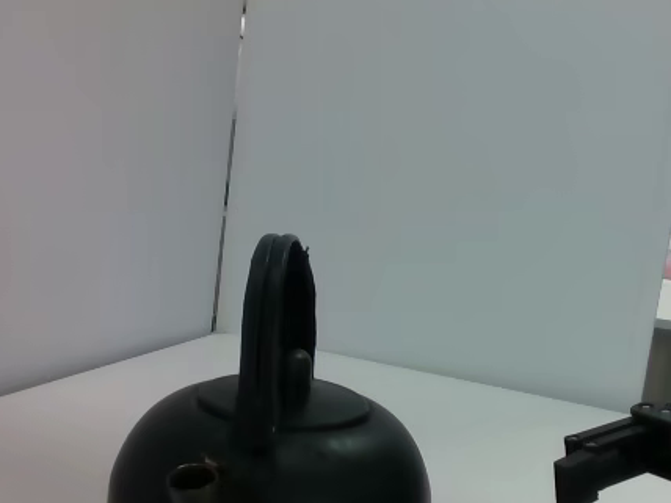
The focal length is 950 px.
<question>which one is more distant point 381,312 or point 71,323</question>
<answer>Point 381,312.</answer>
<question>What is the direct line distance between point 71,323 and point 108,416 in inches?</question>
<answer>4.4 inches.</answer>
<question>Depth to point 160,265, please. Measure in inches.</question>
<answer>32.7 inches.</answer>
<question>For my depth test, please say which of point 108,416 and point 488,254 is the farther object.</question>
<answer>Point 488,254.</answer>
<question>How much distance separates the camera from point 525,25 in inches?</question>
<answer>31.3 inches.</answer>
